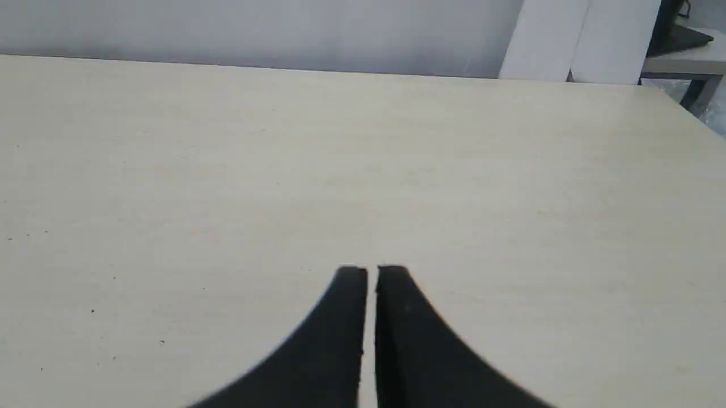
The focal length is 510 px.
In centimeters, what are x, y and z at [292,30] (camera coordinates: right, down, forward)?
(-9.4, -21.6, 67.9)

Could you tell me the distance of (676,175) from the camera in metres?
0.535

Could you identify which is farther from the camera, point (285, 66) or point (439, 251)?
point (285, 66)

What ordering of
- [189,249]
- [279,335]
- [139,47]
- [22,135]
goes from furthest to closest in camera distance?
1. [139,47]
2. [22,135]
3. [189,249]
4. [279,335]

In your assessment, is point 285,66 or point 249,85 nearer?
point 249,85

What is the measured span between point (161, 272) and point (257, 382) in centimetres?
31.3

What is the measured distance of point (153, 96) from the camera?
573mm

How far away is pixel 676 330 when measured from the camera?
35.3 centimetres

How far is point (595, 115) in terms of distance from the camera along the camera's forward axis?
0.648 m

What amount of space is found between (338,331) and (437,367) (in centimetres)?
1.9

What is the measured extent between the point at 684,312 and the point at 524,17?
1.474 ft

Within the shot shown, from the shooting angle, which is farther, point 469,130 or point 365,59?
point 365,59

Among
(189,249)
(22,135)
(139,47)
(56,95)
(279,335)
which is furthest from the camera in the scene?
(139,47)

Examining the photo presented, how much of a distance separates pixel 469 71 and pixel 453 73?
0.94 inches

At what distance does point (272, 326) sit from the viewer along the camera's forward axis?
322 millimetres

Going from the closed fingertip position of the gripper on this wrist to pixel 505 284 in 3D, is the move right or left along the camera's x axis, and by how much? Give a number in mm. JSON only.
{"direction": "right", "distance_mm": 102}

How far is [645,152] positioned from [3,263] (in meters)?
0.612

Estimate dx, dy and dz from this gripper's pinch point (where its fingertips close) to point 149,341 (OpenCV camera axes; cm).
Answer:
(-13.0, 6.3, 18.3)

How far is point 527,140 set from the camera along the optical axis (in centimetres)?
57.0

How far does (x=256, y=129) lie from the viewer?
0.533 metres

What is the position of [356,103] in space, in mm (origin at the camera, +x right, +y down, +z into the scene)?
(-8, -107, 610)

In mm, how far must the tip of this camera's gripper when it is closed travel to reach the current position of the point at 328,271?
251

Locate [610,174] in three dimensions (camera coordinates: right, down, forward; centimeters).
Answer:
(25.3, -1.8, 52.4)

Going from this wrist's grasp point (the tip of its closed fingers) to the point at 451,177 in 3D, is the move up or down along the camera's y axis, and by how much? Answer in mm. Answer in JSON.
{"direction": "up", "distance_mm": 41}

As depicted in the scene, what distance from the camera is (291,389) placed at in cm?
6.6

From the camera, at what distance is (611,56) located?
725mm

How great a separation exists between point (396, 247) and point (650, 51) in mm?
718
